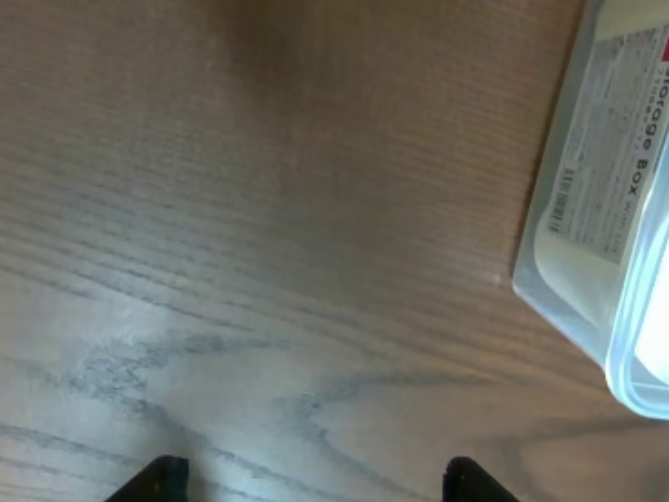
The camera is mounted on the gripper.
The spot at <98, 305> is at a depth of 252 mm.
As the crow flies, the spot at <98, 305> to the spot at <298, 22> is 146 mm.
Compared with the spot at <604, 187>, the spot at <459, 372> is farther from the lens by 79 mm.
The distance of the spot at <459, 372> from the spot at <604, 187> is about 120 mm.
The spot at <84, 95> appears at a camera distance of 233 mm.
Relative to the camera, the spot at <624, 19> sits at a depth of 231 mm.
Seen from the camera, the spot at <267, 167> lies at a depth of 253 mm.
